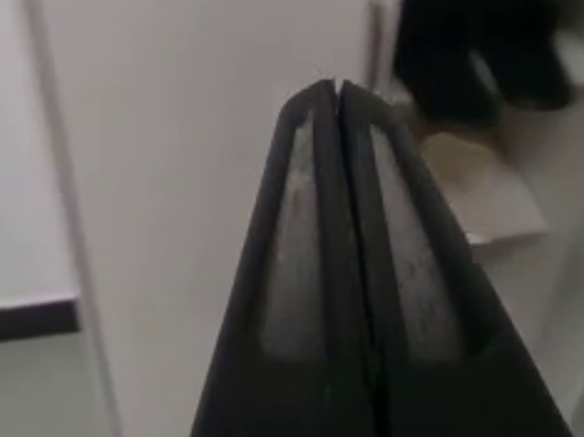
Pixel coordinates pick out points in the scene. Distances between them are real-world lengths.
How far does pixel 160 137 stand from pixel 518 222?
17.75 inches

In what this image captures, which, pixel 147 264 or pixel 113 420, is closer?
pixel 147 264

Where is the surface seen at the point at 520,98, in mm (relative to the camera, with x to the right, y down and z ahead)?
(186, -99, 667)

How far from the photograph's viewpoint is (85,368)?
1.067 meters

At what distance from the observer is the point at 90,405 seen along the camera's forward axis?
1.039 metres

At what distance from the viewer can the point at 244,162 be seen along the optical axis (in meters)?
0.584

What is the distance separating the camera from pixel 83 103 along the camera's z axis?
20.04 inches

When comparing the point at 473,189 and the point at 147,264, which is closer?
the point at 147,264

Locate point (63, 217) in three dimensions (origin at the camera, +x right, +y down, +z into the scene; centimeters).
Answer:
(-15.9, -0.2, 56.8)

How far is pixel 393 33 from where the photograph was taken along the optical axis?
20.97 inches

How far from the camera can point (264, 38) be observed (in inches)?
20.00

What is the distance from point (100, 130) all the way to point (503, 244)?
552 millimetres

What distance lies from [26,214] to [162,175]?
42.0 cm

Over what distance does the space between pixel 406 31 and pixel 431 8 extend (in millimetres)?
37

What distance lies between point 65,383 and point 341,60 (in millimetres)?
684

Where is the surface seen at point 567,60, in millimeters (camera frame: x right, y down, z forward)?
(242, -140, 718)

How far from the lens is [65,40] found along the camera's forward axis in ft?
1.549

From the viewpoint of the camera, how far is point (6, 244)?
3.168 feet

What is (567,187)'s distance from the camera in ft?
2.604

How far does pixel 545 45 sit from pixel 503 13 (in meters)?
0.047
